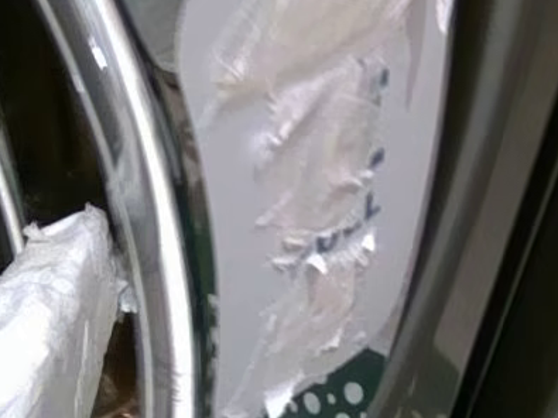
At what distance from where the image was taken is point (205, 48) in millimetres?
106

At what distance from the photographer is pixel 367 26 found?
12.2 centimetres

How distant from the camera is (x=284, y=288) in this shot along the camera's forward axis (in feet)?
0.448

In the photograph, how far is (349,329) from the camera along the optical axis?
156 millimetres

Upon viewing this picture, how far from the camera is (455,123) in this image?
166 millimetres

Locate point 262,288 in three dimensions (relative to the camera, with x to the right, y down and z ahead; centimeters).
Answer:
(-0.3, 1.2, 13.3)

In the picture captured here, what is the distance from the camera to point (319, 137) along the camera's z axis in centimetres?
12.5

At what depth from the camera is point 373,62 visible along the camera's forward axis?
0.127 metres

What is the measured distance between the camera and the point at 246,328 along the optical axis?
0.440ft

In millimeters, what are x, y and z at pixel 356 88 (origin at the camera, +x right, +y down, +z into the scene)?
(10, -16, 126)

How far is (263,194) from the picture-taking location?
12.3 centimetres

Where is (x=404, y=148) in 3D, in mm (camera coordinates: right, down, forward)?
(20, -9, 144)
